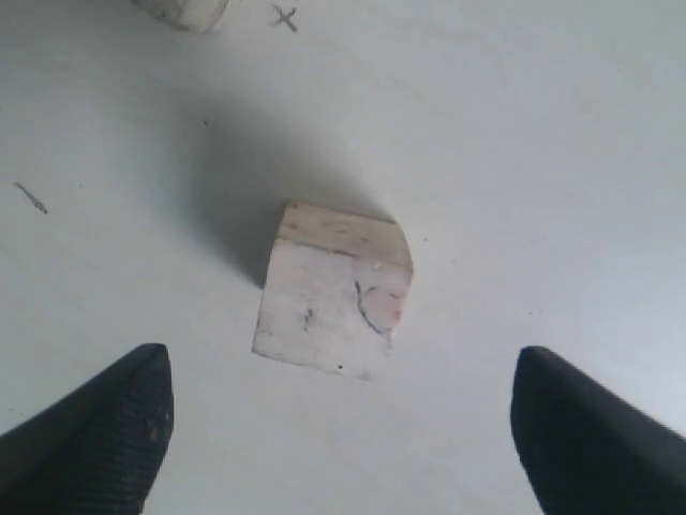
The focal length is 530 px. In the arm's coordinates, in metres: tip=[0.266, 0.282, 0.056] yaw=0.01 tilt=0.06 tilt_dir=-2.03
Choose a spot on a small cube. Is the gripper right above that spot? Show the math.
Small cube: pixel (339, 274)
Where the gripper would land: (341, 300)
Error right in the picture ≈ -0.001 m
Error up in the picture ≈ 0.008 m
Picture right, in the arm's axes = (cos(yaw), sin(yaw)) = (cos(0.01), sin(0.01)) = (1.000, 0.010)
Picture up, in the arm's axes = (-sin(yaw), cos(yaw)) = (-0.010, 1.000)
Move = error right * picture right + error up * picture up = -0.001 * (1.000, 0.010) + 0.008 * (-0.010, 1.000) = (-0.001, 0.008) m
New position = tip + move = (0.266, 0.282) + (-0.001, 0.008) = (0.265, 0.290) m
Length of the move = sqrt((-0.001)^2 + 0.008^2) = 0.008 m
Lined up (within 0.02 m)? 0.008 < 0.02, so yes
